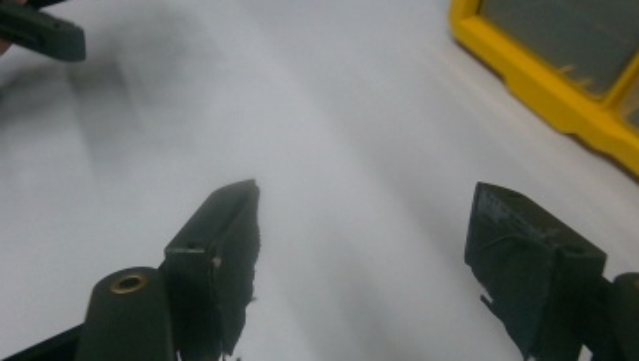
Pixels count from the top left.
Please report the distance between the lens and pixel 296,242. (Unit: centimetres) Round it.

22

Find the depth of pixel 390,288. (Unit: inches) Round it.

8

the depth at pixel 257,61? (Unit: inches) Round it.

13

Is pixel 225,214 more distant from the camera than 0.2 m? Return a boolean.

False

